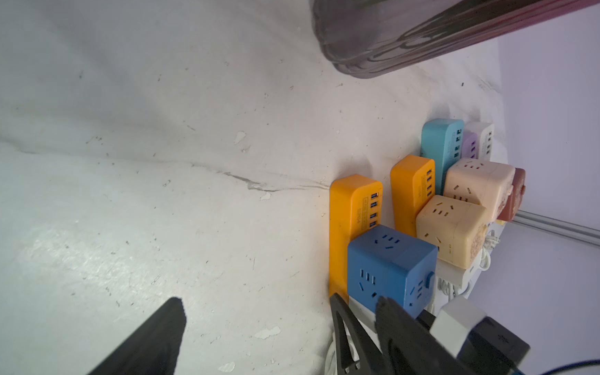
camera-to-orange power strip located at (x=347, y=209) distance	238 millimetres
point-to-point distance the orange power strip located at (x=347, y=209)–the spot at pixel (x=535, y=258)	842 millimetres
3D dist the spot at pixel (x=186, y=144) to the spot at pixel (x=285, y=161)	83 millimetres
lens-to-spot at pixel (x=233, y=236) distance	193 millimetres
